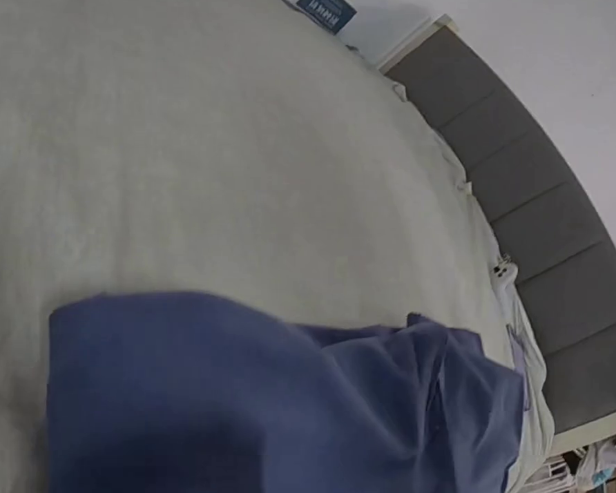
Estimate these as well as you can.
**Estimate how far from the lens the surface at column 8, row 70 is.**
145mm.

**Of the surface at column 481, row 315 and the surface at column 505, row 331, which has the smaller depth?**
The surface at column 481, row 315, it seems.

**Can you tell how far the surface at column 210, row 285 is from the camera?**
Around 175mm.

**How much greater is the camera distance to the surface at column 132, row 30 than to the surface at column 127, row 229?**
That's about 99mm.

